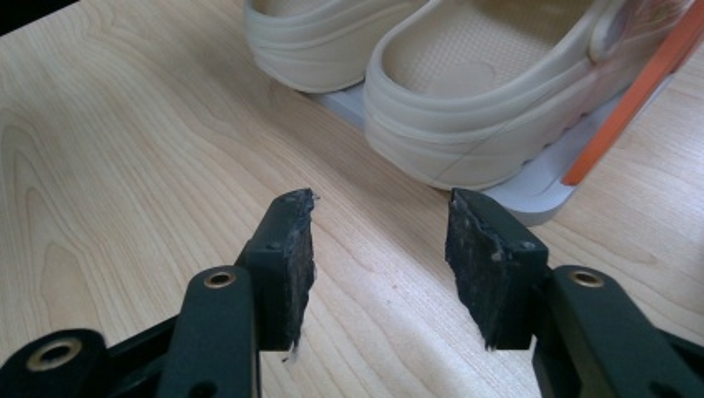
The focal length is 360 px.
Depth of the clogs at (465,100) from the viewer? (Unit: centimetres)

14.1cm

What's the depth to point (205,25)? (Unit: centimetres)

33.4cm

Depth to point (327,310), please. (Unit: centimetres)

16.9cm

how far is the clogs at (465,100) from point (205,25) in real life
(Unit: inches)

11.5in

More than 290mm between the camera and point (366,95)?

No

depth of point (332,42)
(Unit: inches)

8.2in

